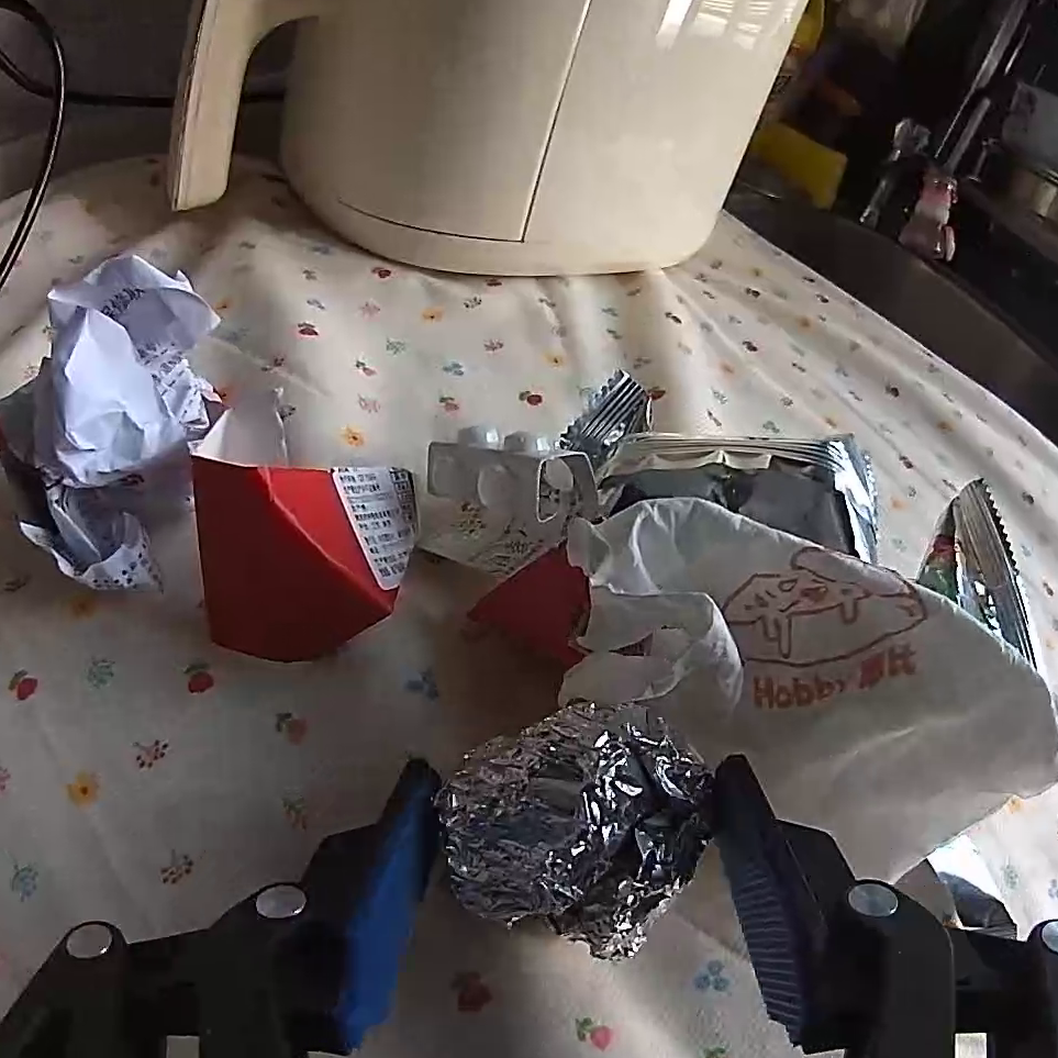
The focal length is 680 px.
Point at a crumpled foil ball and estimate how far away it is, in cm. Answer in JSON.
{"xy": [574, 828], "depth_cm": 10.4}
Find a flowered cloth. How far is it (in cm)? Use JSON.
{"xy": [25, 799], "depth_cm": 10.2}
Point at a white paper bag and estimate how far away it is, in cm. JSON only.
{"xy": [838, 660], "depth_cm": 11.5}
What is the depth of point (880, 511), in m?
0.236
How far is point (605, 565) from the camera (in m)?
0.104
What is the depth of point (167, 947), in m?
0.067
